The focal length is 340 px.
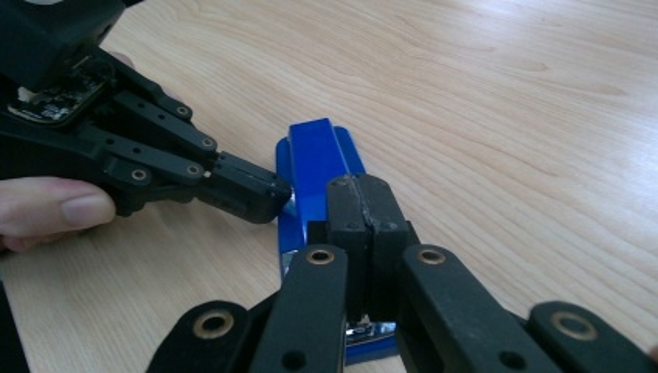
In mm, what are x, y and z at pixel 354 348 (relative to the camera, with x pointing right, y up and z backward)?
(10, -65, -134)

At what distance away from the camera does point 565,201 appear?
177 mm

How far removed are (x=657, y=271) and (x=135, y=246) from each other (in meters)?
0.26

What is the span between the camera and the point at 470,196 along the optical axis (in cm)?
18.6

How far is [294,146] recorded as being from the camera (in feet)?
0.55

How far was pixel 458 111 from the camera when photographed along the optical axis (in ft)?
0.75

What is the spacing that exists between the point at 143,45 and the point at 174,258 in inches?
10.22

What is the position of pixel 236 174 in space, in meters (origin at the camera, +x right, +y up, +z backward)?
(-0.043, 0.005, -0.158)

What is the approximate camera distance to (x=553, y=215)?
17.3 centimetres

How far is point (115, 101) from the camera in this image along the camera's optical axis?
0.494 ft

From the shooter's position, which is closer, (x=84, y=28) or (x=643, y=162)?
(x=84, y=28)

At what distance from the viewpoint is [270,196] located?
16.2 cm

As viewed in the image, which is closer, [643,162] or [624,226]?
[624,226]

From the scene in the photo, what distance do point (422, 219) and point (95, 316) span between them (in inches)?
6.85

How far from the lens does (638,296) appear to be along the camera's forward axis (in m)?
0.14

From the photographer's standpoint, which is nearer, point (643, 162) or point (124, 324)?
point (124, 324)

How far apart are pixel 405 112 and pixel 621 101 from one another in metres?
0.14
